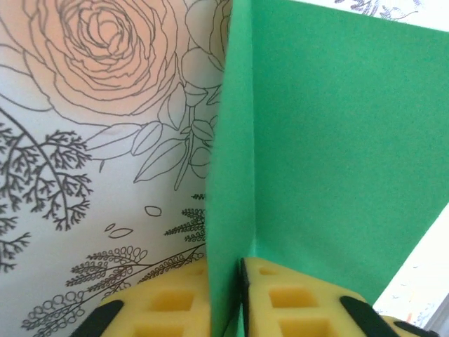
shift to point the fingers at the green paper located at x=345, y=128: right 3.6 cm, up 4.5 cm
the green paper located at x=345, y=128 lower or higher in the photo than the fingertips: higher
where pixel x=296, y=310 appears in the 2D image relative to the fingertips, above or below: below
